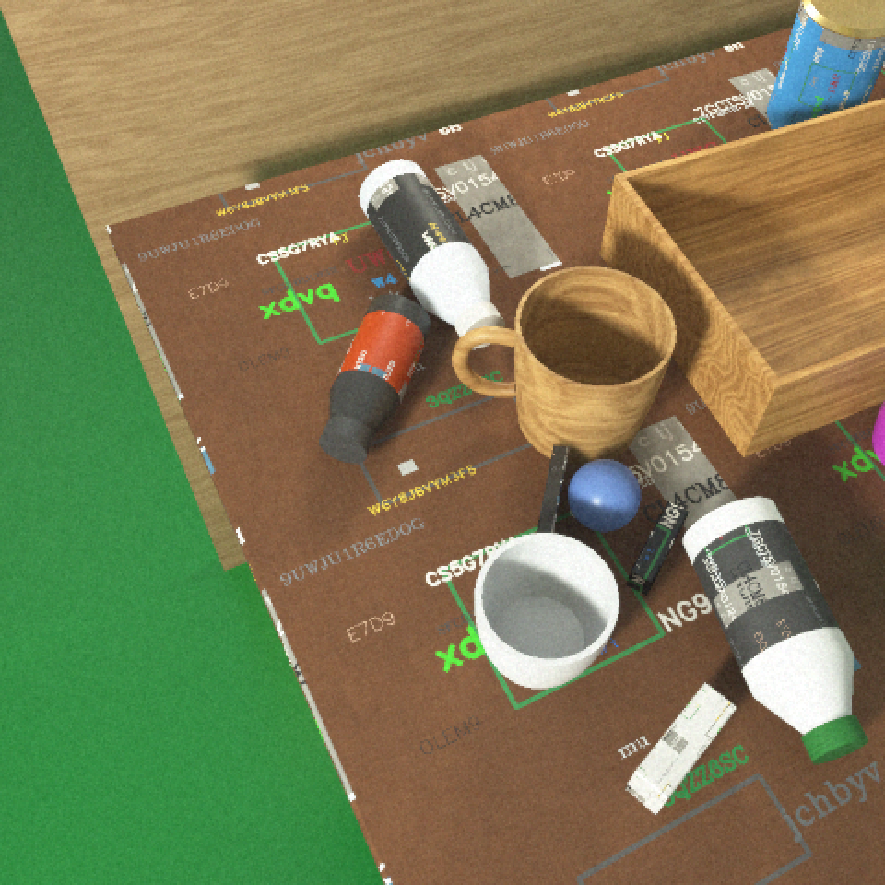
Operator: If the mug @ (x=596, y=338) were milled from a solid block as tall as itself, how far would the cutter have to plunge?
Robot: Approximately 82mm
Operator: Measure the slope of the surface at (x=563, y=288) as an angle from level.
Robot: Approximately 88 deg
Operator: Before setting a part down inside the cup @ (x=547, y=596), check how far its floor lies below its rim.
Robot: Approximately 54mm
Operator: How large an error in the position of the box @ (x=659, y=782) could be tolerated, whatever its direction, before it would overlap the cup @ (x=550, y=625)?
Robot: Approximately 50mm
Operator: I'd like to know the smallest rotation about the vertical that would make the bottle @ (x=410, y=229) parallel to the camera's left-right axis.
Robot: Approximately 65 deg
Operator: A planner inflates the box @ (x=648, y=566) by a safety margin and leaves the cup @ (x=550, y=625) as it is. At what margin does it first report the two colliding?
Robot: Approximately 28mm
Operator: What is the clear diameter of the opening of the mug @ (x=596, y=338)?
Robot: Approximately 88mm
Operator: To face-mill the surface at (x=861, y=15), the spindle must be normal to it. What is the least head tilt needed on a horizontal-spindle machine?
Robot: Approximately 90 deg
